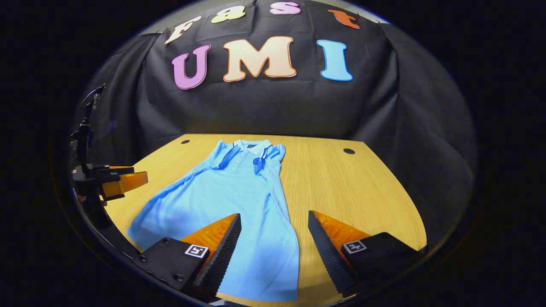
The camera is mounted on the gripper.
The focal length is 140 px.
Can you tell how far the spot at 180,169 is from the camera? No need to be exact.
411 mm.
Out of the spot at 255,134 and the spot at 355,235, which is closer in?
The spot at 355,235.
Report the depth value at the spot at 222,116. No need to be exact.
655 mm.
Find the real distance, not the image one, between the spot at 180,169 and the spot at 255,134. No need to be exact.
423 mm.
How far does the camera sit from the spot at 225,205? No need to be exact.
290 mm.
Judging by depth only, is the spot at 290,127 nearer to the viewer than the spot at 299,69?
No.
